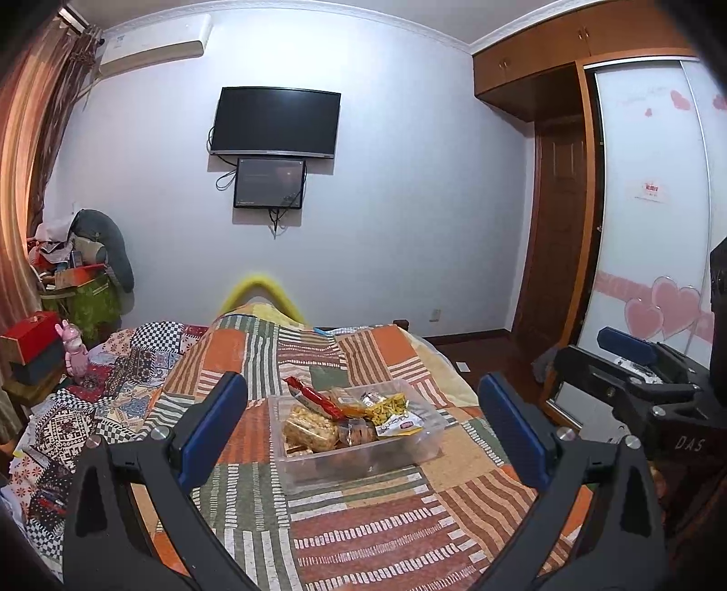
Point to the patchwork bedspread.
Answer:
(364,537)

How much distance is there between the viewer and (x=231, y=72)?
1170mm

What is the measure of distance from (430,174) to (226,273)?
149.0 cm

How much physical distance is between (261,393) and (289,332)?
0.335m

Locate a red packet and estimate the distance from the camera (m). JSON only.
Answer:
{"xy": [314, 396], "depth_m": 0.376}

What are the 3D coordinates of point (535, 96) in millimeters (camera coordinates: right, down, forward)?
(1249, -1450, 1361)

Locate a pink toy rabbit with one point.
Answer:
[74,350]

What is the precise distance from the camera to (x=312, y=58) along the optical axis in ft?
4.247

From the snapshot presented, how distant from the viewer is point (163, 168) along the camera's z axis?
4.014 ft

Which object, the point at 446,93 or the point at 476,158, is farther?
the point at 476,158

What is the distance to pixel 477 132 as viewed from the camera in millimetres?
1781

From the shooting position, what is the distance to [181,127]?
3.893 ft

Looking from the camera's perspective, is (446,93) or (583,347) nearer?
(583,347)

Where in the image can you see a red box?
(27, 332)

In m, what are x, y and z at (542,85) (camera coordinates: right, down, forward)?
(1.191, -1.396, 1.175)

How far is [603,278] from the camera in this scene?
3.214ft

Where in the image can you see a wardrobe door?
(654, 227)

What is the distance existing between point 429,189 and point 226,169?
1320mm

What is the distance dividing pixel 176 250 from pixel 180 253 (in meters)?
0.036

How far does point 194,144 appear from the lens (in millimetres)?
1252

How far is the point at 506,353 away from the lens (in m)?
2.085

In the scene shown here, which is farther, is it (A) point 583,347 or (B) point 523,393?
(B) point 523,393

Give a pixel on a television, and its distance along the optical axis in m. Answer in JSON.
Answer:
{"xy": [276, 122], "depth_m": 1.319}
